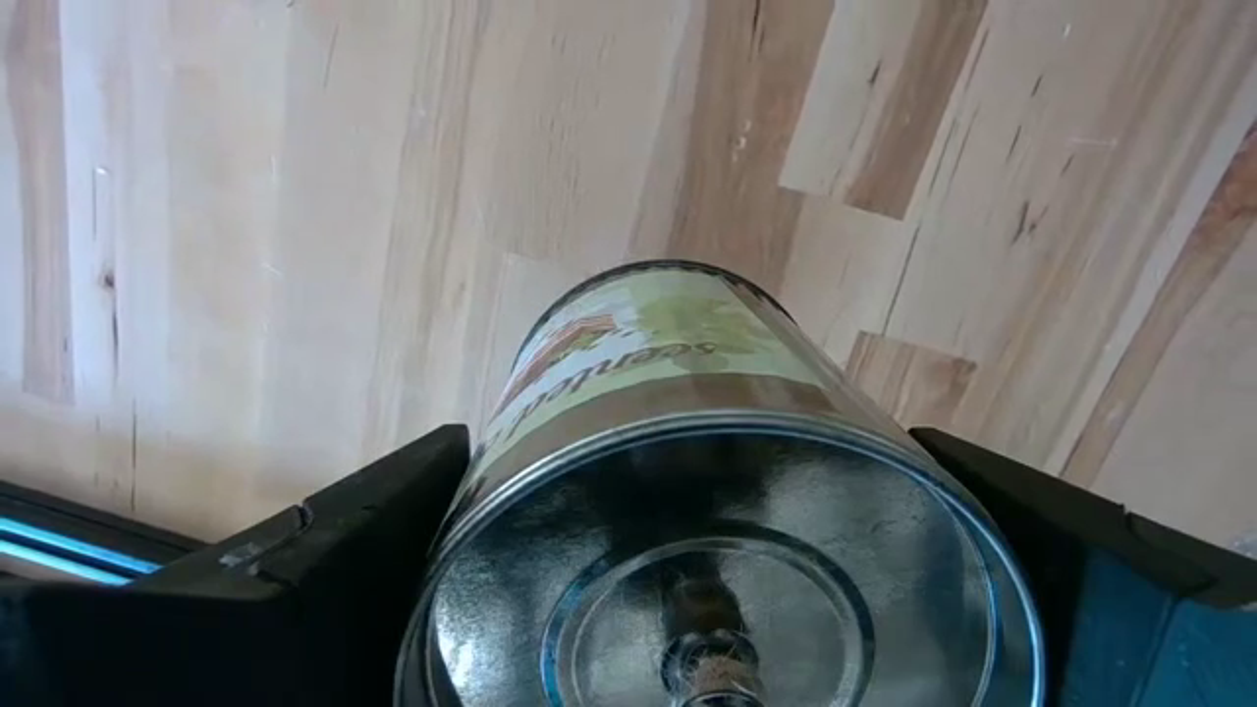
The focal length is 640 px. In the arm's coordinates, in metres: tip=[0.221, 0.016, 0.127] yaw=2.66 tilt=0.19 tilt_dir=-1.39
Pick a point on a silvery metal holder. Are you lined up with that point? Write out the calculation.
Silvery metal holder: pixel (717, 529)
Going straight down, the gripper lands at: (692, 469)
Offset right in the picture ≈ 0.004 m
Offset up in the picture ≈ 0.005 m, ignoring height (the point only appears below the landing spot because of the viewpoint)
Picture right, in the arm's axes = (cos(yaw), sin(yaw)) = (cos(2.66), sin(2.66)) = (-0.886, 0.463)
Picture up, in the arm's axes = (-sin(yaw), cos(yaw)) = (-0.463, -0.886)
Move = offset right * picture right + offset up * picture up = 0.004 * (-0.886, 0.463) + 0.005 * (-0.463, -0.886) = (-0.006, -0.003) m
Target = tip + move = (0.221, 0.016) + (-0.006, -0.003) = (0.215, 0.013) m
Length of the move = sqrt((-0.006)^2 + (-0.003)^2) = 0.007 m
Lined up (within 0.02 m)? 0.007 < 0.02, so yes
